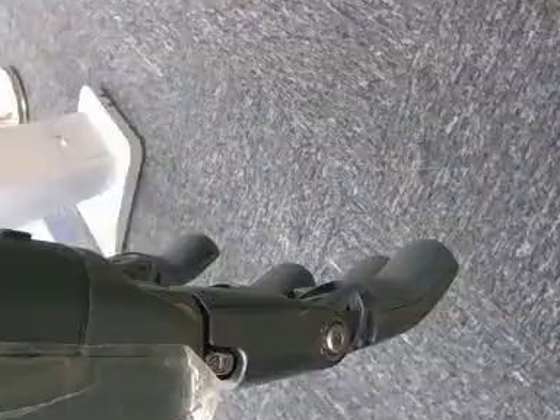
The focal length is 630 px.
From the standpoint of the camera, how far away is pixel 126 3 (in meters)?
1.212

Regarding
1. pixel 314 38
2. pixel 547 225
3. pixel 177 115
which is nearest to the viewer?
pixel 547 225

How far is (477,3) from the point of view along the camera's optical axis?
0.633 metres

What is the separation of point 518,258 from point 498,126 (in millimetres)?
137

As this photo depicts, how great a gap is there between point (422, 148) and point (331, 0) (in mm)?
228

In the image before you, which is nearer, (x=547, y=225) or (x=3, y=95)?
(x=547, y=225)

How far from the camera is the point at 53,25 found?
1.515m

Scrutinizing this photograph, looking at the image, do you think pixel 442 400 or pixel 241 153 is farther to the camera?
pixel 241 153

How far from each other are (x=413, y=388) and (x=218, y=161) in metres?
0.477

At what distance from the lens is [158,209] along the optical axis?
1.235 meters

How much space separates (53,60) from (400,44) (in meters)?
1.106

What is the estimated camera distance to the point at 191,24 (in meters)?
1.041

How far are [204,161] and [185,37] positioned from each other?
0.704 feet

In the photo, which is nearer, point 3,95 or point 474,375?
point 474,375

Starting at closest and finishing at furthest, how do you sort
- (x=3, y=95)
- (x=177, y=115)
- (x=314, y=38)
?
1. (x=314, y=38)
2. (x=177, y=115)
3. (x=3, y=95)

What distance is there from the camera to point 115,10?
4.090ft

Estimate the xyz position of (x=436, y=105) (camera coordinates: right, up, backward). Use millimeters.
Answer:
(173, 116, -692)

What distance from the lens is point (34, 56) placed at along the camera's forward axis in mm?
1656

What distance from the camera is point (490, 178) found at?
656 mm

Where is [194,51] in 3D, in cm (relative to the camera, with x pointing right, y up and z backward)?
(-14.4, 26.7, -104.9)

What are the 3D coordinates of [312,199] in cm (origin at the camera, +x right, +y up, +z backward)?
(4.5, 1.6, -87.9)

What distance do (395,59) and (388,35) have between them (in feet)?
0.099

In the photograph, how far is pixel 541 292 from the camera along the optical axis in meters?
0.633
